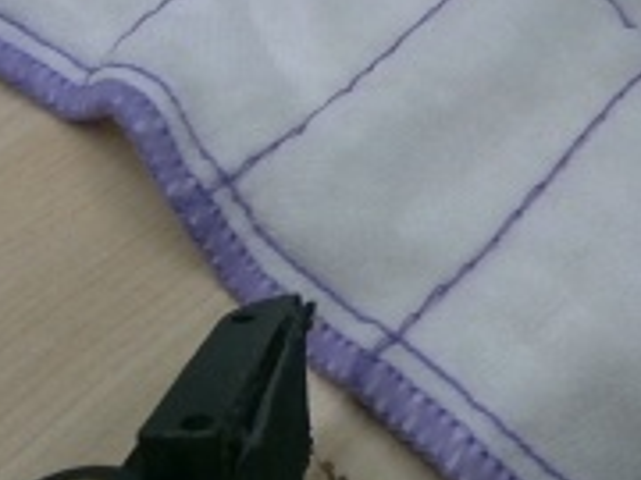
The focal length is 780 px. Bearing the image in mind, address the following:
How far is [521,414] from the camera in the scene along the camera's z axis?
117mm

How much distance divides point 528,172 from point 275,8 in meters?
0.065

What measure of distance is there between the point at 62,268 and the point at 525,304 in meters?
0.078

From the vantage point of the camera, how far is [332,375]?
0.122m

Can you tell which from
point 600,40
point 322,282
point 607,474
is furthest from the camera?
point 600,40

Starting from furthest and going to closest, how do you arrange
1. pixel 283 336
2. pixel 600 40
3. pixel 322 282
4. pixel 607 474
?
pixel 600 40 → pixel 322 282 → pixel 607 474 → pixel 283 336

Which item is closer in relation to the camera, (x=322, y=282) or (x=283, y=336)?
(x=283, y=336)

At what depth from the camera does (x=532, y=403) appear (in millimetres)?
117

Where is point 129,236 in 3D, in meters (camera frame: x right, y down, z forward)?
(-0.032, 0.000, 0.139)

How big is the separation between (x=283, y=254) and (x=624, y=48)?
85 millimetres

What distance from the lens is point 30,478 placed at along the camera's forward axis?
0.117 meters

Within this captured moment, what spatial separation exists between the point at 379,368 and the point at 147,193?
0.053m

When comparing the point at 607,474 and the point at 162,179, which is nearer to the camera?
the point at 607,474

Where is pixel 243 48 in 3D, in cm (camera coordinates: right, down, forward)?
(-1.5, -3.8, 16.2)

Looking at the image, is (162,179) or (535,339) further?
(162,179)

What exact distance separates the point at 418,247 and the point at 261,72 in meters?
0.050

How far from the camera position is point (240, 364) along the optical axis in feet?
0.267

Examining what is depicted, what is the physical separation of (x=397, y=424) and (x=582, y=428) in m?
0.029

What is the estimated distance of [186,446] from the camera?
2.70 inches

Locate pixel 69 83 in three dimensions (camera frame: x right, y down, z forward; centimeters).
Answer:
(-4.7, -2.9, 15.7)

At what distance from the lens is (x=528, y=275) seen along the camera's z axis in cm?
13.0

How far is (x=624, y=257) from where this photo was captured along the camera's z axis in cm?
13.1

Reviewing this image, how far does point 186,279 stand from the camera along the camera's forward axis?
0.439 ft
